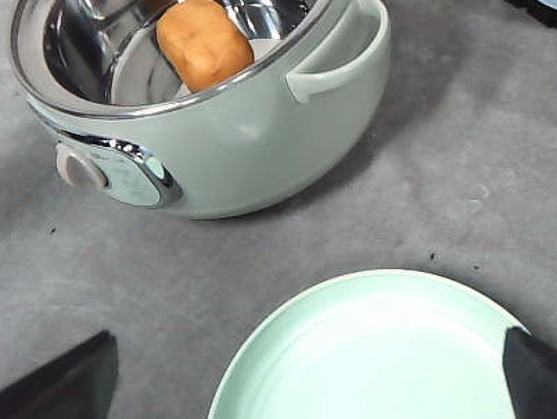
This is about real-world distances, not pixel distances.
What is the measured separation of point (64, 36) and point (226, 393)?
0.27 m

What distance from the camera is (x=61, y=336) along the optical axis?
0.46 meters

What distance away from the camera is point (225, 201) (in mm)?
412

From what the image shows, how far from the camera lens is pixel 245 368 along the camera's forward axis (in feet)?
1.23

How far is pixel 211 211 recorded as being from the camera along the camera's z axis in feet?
1.39

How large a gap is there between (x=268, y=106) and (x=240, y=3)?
175mm

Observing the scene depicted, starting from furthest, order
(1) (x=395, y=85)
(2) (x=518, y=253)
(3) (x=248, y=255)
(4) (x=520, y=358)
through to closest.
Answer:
(1) (x=395, y=85)
(3) (x=248, y=255)
(2) (x=518, y=253)
(4) (x=520, y=358)

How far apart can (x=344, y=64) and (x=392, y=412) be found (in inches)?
7.90

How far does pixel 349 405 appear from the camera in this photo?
35.8 cm

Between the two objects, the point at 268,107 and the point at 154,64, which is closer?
the point at 268,107

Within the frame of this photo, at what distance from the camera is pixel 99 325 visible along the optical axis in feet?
1.48

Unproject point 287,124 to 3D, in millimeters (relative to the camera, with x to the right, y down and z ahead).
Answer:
(5, -51, 370)

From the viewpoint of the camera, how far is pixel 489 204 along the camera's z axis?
0.40m

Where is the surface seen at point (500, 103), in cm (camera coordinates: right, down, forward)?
(15.9, -7.6, 43.9)

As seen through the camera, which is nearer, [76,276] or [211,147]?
[211,147]

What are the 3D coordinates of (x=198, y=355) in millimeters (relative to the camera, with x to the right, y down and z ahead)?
(-52, 95, 414)

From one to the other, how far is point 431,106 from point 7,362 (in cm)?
35.6

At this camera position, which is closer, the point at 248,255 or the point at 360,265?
the point at 360,265

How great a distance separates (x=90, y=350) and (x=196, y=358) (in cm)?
30.6

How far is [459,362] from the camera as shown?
0.35 metres

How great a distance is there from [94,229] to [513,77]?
0.34 meters

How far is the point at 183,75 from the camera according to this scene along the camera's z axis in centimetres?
43.6

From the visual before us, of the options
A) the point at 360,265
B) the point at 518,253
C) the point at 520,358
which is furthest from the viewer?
the point at 360,265
